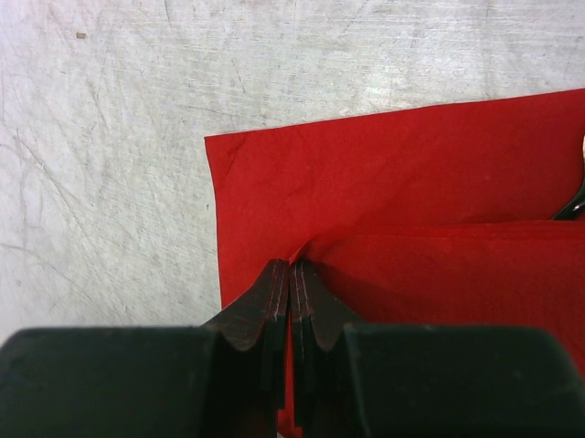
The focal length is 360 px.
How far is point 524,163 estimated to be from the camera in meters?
0.101

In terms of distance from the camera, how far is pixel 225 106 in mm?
163

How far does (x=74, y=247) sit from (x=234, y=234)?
159mm

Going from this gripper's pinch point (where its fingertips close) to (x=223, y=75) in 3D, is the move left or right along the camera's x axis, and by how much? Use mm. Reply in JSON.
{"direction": "left", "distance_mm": 27}

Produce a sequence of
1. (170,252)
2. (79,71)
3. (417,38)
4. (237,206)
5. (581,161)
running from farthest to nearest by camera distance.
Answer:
(79,71) → (170,252) → (237,206) → (417,38) → (581,161)

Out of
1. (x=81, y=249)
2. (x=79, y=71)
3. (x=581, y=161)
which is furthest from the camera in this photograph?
(x=81, y=249)

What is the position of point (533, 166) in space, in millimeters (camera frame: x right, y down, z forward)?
(68, -14, 100)

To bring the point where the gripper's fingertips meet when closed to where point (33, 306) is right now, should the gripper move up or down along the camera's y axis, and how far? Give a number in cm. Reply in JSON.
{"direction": "down", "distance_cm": 5.9}

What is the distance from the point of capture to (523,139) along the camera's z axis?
0.330ft

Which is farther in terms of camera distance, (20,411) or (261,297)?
(261,297)

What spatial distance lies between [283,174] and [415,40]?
0.221 feet

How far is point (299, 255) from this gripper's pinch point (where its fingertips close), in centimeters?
1.0

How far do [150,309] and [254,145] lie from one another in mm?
128

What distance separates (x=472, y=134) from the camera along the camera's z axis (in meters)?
0.108

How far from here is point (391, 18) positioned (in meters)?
0.119

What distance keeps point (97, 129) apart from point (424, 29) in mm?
193

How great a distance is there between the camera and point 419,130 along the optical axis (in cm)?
11.6

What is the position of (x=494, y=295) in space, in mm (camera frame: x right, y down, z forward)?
(61, 23, 108)

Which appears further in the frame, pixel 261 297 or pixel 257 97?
pixel 257 97

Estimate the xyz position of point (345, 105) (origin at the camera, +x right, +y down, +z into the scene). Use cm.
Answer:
(2.0, -4.1, 13.2)

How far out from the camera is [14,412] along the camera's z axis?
0.093 feet

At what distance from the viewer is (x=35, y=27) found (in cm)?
24.2

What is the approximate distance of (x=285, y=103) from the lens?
0.146 m

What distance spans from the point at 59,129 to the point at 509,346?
286mm

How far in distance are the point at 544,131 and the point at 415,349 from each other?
0.096m

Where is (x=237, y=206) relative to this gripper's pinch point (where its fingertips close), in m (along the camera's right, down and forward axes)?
(-0.021, -0.024, 0.015)

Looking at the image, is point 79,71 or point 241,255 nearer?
point 241,255
